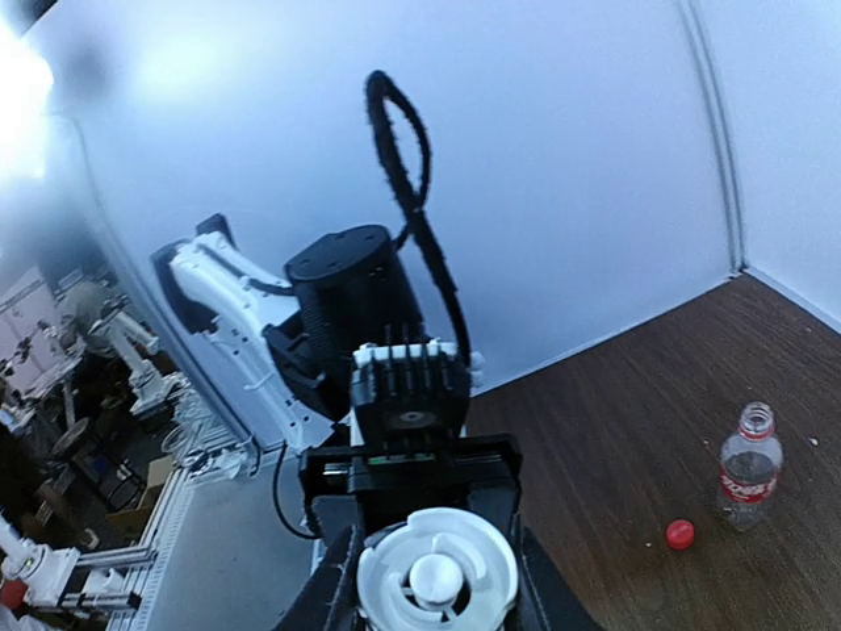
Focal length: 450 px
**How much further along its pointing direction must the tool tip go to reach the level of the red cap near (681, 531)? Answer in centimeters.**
18.5cm.

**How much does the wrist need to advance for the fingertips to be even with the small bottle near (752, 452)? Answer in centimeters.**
16.3cm.

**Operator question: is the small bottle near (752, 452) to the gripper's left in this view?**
No.

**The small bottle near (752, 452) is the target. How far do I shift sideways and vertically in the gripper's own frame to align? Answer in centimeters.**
Right: 27.5cm; down: 14.2cm.

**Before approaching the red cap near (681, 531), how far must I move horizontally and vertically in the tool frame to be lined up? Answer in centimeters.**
Right: 25.8cm; down: 26.5cm.

